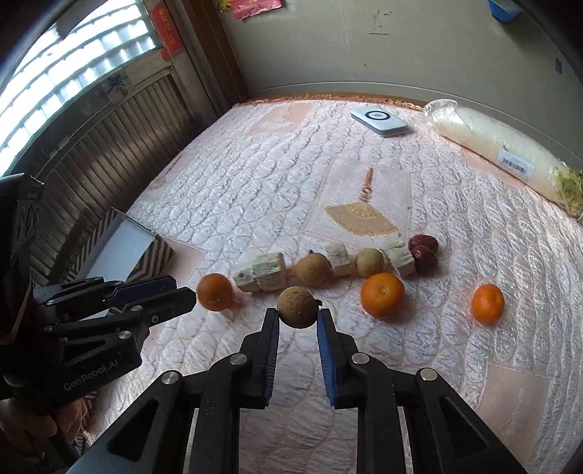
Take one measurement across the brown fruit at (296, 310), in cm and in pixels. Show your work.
Physical span ≈ 2.3 cm
Edges: (290, 326), (305, 288)
Apparent span = √((305 - 290)² + (326 - 288)²) = 41 px
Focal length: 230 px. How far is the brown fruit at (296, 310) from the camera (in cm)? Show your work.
Distance from the camera = focal length × physical span / apparent span = 230 × 2.3 / 41 = 12.9 cm
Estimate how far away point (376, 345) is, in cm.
15.2
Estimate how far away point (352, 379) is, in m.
0.068
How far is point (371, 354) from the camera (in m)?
0.149
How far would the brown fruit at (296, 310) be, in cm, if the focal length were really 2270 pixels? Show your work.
Distance from the camera = focal length × physical span / apparent span = 2270 × 2.3 / 41 = 127.3 cm
